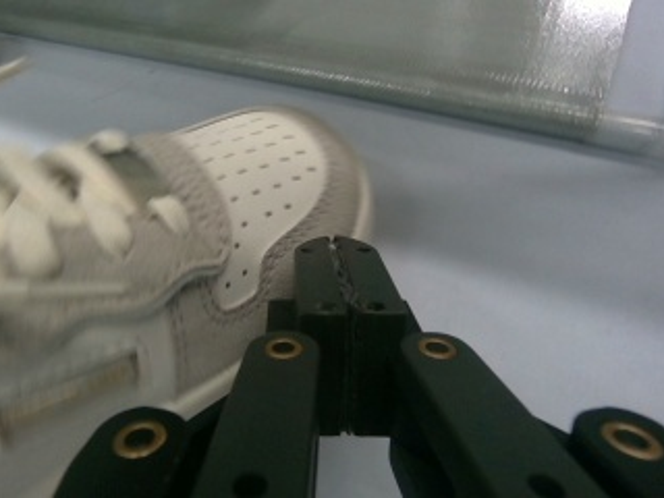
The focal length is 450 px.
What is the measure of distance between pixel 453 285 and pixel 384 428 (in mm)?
66

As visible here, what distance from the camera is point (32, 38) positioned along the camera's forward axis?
243mm

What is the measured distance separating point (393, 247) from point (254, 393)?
0.299ft

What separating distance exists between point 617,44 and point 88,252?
0.21m

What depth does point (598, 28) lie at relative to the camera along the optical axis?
0.650 ft

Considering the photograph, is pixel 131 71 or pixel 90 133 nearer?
pixel 90 133

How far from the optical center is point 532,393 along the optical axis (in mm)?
116

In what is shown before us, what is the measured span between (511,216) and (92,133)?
17.0cm

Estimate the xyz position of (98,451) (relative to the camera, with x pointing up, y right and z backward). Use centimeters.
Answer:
(-2.4, -2.7, -5.0)

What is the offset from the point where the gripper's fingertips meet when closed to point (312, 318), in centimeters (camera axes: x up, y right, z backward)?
(-0.3, -0.2, 4.0)

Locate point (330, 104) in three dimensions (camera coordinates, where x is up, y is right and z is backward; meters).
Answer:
(0.059, -0.001, -0.185)

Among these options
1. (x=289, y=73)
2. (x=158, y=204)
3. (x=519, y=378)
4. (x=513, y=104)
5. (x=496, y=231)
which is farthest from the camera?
(x=289, y=73)

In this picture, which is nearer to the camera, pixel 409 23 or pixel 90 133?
pixel 90 133

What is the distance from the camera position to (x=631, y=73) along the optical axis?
17.9 centimetres

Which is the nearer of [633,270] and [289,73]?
[633,270]

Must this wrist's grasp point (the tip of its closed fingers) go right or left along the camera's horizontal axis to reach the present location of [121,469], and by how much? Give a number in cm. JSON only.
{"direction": "left", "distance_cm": 2.3}

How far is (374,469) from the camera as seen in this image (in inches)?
4.27

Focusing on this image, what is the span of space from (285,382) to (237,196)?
45 mm

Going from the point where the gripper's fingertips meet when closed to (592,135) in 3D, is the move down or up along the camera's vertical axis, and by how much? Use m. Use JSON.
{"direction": "up", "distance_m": 0.047}

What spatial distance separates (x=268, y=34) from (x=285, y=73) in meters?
0.04

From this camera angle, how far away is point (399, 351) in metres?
0.07

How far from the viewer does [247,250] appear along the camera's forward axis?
0.296 feet

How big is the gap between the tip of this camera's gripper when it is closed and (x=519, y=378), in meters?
0.05

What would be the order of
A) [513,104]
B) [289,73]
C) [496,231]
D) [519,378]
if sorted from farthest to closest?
[289,73]
[513,104]
[496,231]
[519,378]

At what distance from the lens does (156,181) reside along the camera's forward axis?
8.9 cm

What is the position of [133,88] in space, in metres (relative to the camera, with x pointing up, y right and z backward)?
(0.076, -0.093, -0.204)

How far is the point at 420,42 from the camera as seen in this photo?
7.98 inches
